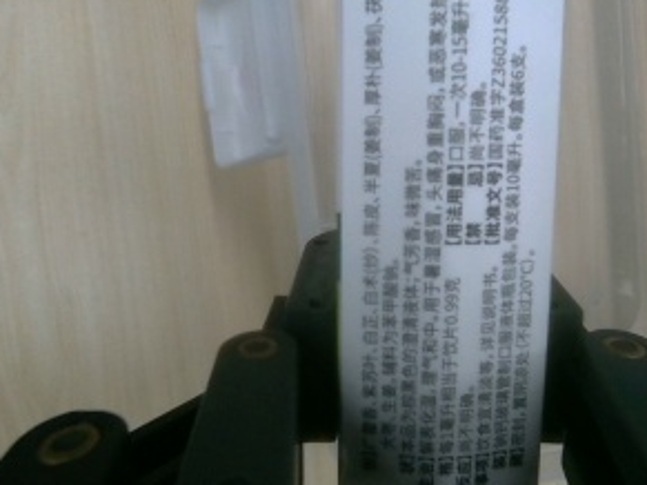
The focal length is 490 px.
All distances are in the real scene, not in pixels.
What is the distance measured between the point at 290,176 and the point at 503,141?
202 millimetres

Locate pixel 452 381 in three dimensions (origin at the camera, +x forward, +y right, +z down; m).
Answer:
(0.068, 0.019, 0.020)

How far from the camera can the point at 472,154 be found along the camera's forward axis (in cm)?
6.3

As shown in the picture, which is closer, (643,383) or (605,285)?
(643,383)

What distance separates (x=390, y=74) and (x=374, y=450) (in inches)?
2.12

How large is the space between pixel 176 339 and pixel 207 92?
137 mm

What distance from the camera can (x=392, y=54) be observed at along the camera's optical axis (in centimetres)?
6.3

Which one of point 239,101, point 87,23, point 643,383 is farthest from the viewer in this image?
point 87,23

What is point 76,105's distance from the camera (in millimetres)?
256

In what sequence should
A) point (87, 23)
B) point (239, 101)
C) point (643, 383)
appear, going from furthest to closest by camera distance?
1. point (87, 23)
2. point (239, 101)
3. point (643, 383)

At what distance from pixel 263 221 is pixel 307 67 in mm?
84

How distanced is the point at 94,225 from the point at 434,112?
0.792ft

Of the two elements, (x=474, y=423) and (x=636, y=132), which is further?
(x=636, y=132)

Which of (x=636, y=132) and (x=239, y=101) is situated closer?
(x=239, y=101)

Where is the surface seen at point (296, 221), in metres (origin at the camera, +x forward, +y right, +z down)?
(0.263, -0.014, -0.011)

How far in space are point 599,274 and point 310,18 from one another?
213mm

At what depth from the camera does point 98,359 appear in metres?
0.273

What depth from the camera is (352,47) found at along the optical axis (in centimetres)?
6.3

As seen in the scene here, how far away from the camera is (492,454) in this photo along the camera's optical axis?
0.070m

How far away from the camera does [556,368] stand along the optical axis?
0.243ft

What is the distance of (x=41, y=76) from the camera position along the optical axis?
10.01 inches

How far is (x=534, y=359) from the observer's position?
69 millimetres

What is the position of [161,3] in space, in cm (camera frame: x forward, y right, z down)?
(24.9, -8.1, -12.1)
